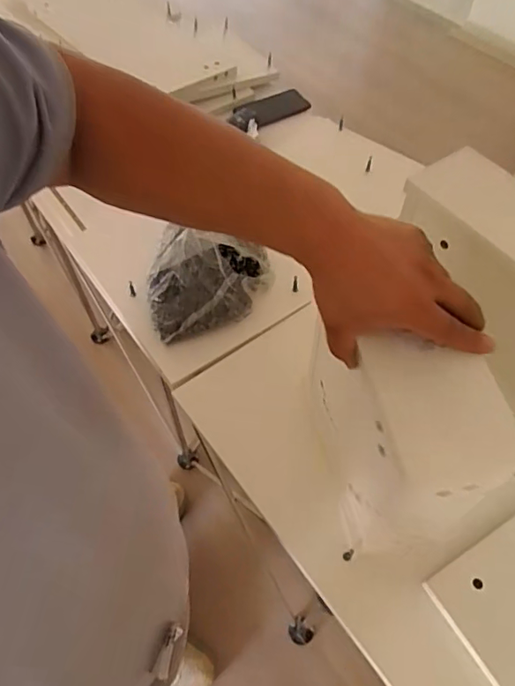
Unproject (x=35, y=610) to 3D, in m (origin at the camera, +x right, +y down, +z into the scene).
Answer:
(-0.129, 0.155, 0.303)

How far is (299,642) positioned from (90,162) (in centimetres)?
127.9

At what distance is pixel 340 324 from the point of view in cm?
44.3

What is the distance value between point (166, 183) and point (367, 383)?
243 mm

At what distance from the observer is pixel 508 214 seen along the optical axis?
0.58 m

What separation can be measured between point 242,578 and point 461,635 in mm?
906

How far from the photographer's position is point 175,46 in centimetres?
146.1

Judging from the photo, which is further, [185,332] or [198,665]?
[198,665]

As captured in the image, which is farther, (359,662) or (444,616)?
(359,662)

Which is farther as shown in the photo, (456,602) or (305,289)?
(305,289)

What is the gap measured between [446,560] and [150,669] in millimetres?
371

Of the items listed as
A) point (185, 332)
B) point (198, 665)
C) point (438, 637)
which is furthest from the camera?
point (198, 665)

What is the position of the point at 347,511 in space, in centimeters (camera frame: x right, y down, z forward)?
(10.9, 20.3, 63.0)

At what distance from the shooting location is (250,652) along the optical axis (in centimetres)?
129.8

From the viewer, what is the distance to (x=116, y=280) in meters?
0.98

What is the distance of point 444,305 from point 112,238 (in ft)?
2.35

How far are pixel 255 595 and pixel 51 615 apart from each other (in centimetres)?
116.8

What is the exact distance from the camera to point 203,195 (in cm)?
43.3

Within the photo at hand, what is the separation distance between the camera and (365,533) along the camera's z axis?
614mm

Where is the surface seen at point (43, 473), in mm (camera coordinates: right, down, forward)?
(-133, 81, 325)

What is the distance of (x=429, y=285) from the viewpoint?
431 millimetres

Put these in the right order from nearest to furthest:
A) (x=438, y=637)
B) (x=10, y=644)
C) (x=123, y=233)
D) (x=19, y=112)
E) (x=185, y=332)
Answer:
(x=10, y=644) → (x=19, y=112) → (x=438, y=637) → (x=185, y=332) → (x=123, y=233)

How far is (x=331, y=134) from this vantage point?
1.10 metres
